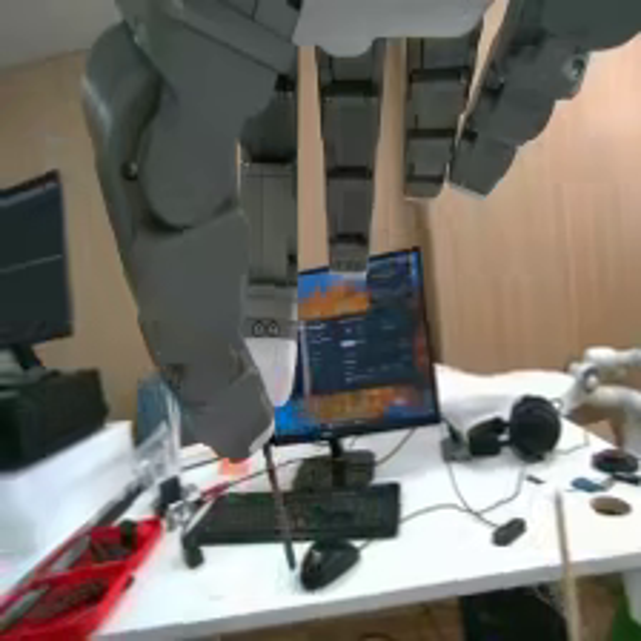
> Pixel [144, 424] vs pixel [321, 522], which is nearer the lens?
Pixel [321, 522].
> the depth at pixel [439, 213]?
8.0ft.
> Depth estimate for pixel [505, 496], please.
2.5ft.
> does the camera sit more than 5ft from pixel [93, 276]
Yes.
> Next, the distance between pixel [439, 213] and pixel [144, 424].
6.9ft.
